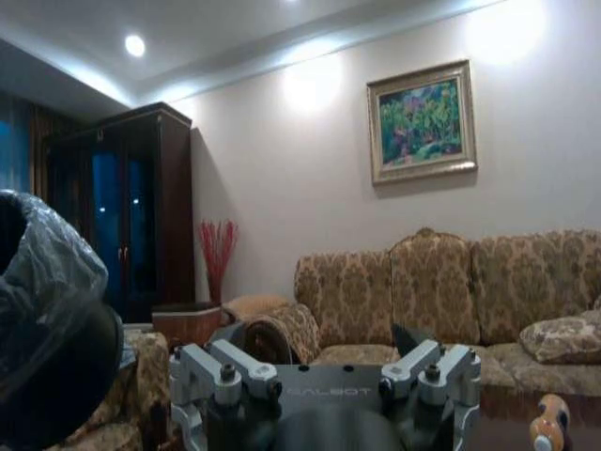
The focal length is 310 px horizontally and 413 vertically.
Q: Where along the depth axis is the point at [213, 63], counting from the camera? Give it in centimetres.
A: 311.2 cm
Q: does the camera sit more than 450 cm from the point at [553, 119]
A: No
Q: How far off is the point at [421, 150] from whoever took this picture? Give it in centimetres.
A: 245.8 cm
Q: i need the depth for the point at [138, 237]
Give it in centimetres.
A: 279.2 cm
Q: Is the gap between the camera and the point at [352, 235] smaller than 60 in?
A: No
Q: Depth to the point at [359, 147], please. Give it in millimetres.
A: 2620 mm
